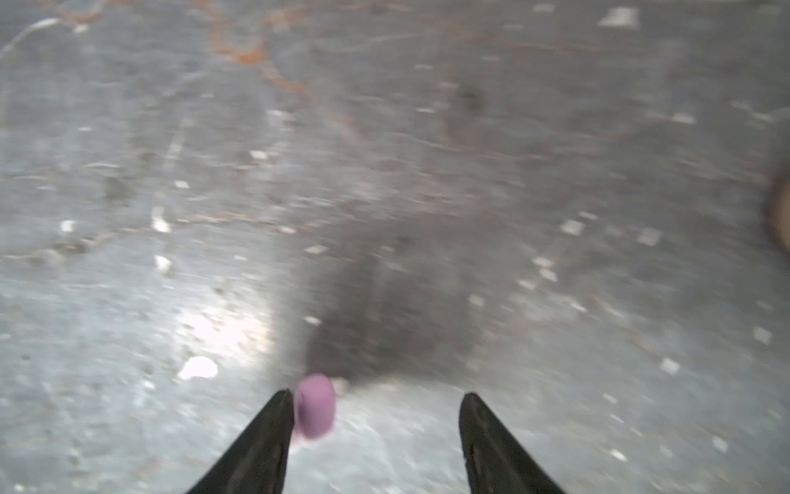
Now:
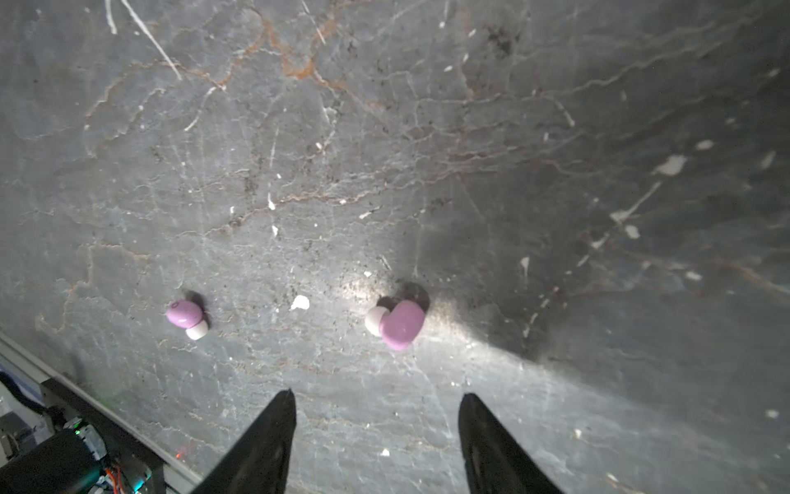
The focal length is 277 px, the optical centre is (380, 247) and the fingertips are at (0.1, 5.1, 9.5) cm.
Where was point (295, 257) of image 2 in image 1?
[196, 303]
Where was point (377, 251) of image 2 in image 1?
[329, 293]
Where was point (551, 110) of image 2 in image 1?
[506, 171]
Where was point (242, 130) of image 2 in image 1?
[112, 104]
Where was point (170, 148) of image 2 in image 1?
out of view
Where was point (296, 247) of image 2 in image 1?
[200, 287]
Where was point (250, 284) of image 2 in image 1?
[94, 348]
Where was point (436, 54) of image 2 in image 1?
[415, 92]
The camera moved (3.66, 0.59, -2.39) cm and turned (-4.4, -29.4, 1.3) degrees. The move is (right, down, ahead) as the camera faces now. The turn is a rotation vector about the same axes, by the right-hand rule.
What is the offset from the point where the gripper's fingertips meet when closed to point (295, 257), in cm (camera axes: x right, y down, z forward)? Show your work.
Match in image 1: (196, 303)
Lens distortion: small
With the camera's turn undone = (196, 303) rotated by (4.4, 29.4, -1.3) degrees = (361, 275)
Disparity in x = 361 − 295 = 66 px
Pixels from centre = 361 − 380 = -19 px
Depth = (focal length × move right − pixels from centre × move ahead) / disparity = (277 × 3.66 − (-19) × (-2.39)) / 66 = (1013.82 − 45.41) / 66 = 968.41 / 66 = 14.7 cm
Right of the camera = (x − centre x) × depth / focal length = (295 − 380) × 14.7 / 277 = -4.5 cm
Down from the camera = (y − centre y) × depth / focal length = (257 − 247) × 14.7 / 277 = 0.5 cm
Offset = (right, down, depth) − fingertips = (-4.5, 0.5, 14.7) − (0.1, 5.1, 9.5) = (-4.6, -4.6, 5.2) cm
Is that point where the fingertips would close? no
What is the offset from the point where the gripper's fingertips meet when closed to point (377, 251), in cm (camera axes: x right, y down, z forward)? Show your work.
Match in image 1: (329, 293)
Lens distortion: small
With the camera's turn undone = (329, 293) rotated by (4.4, 29.4, -1.3) degrees = (476, 272)
Disparity in x = 476 − 377 = 99 px
Pixels from centre = 476 − 380 = 96 px
Depth = (focal length × move right − pixels from centre × move ahead) / disparity = (277 × 3.66 − 96 × (-2.39)) / 99 = (1013.82 − (-229.44)) / 99 = 1243.26 / 99 = 12.6 cm
Right of the camera = (x − centre x) × depth / focal length = (377 − 380) × 12.6 / 277 = -0.1 cm
Down from the camera = (y − centre y) × depth / focal length = (251 − 247) × 12.6 / 277 = 0.2 cm
Offset = (right, down, depth) − fingertips = (-0.1, 0.2, 12.6) − (0.1, 5.1, 9.5) = (-0.2, -4.9, 3.1) cm
Is that point where the fingertips would close? no
